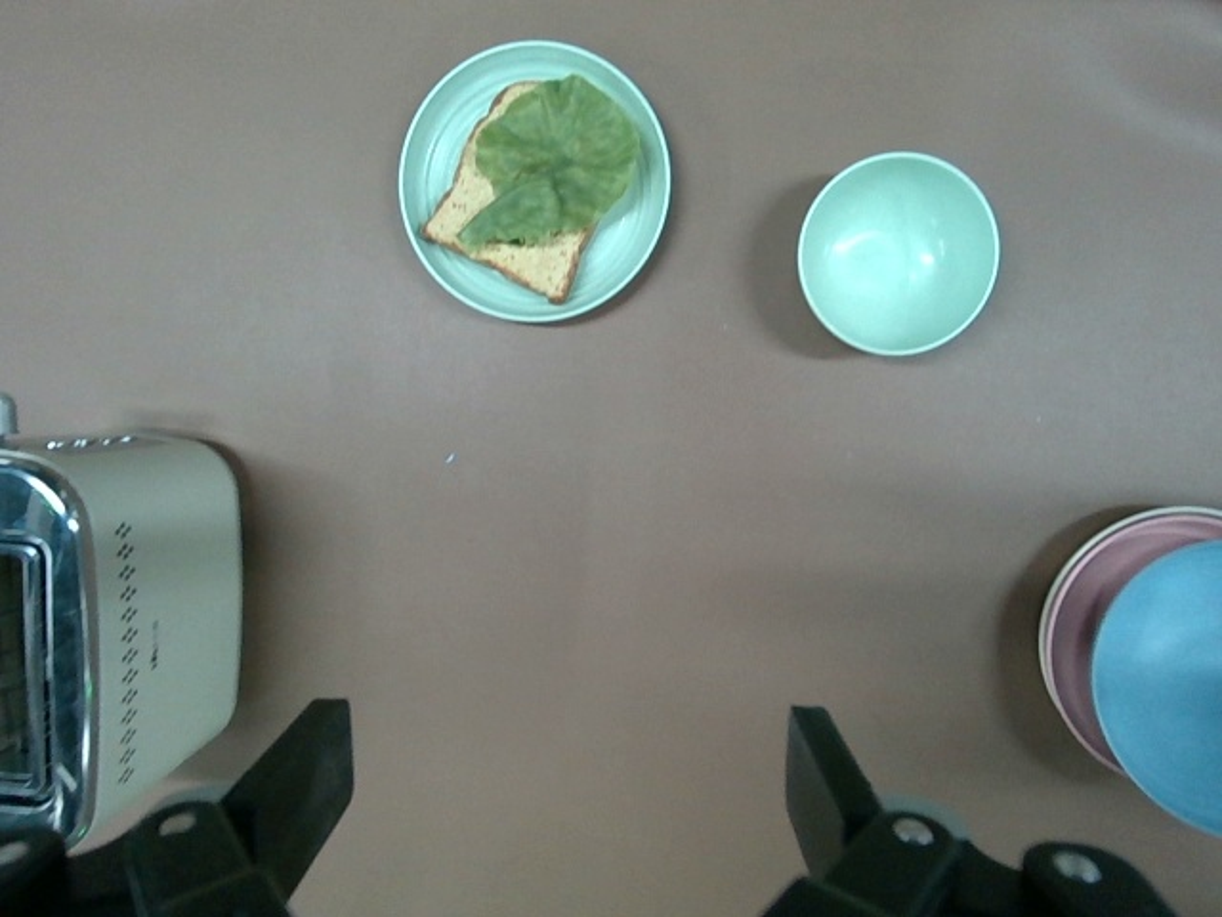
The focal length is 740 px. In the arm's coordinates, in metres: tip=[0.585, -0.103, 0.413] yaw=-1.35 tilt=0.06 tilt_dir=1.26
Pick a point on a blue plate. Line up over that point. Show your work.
Blue plate: pixel (617, 253)
Where the gripper would land: (631, 515)
Offset right in the image ≈ -0.006 m
Offset up in the image ≈ 0.196 m
Image right, in the arm's axes = (cos(yaw), sin(yaw)) = (cos(-1.35), sin(-1.35)) = (0.219, -0.976)
Image up, in the arm's axes = (-sin(yaw), cos(yaw)) = (0.976, 0.219)
Move = offset right × image right + offset up × image up = -0.006 × (0.219, -0.976) + 0.196 × (0.976, 0.219) = (0.190, 0.049) m
Target = tip + move = (0.585, -0.103) + (0.190, 0.049) = (0.775, -0.054) m
Length of the move = √(0.190² + 0.049²) = 0.196 m
Lined up to begin with (within 0.02 m)? 0.196 ≥ 0.02, so no
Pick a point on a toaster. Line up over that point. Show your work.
Toaster: pixel (121, 524)
Where the gripper would land: (631, 515)
Offset right in the image ≈ -0.305 m
Offset up in the image ≈ 0.016 m
Image right, in the arm's axes = (cos(yaw), sin(yaw)) = (cos(-1.35), sin(-1.35)) = (0.219, -0.976)
Image up, in the arm's axes = (-sin(yaw), cos(yaw)) = (0.976, 0.219)
Move = offset right × image right + offset up × image up = -0.305 × (0.219, -0.976) + 0.016 × (0.976, 0.219) = (-0.051, 0.301) m
Target = tip + move = (0.585, -0.103) + (-0.051, 0.301) = (0.534, 0.198) m
Length of the move = √((-0.051)² + 0.301²) = 0.305 m
Lined up to begin with (within 0.02 m)? 0.305 ≥ 0.02, so no
